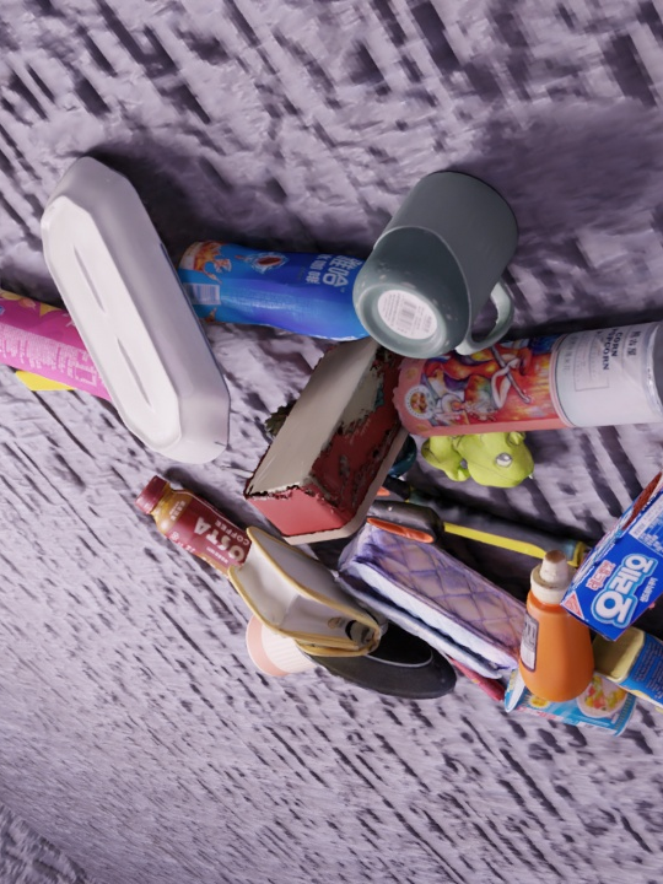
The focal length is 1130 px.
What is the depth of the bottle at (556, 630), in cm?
98.1
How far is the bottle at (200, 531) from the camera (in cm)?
122.5
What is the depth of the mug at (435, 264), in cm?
75.6
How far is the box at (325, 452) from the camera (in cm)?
87.9
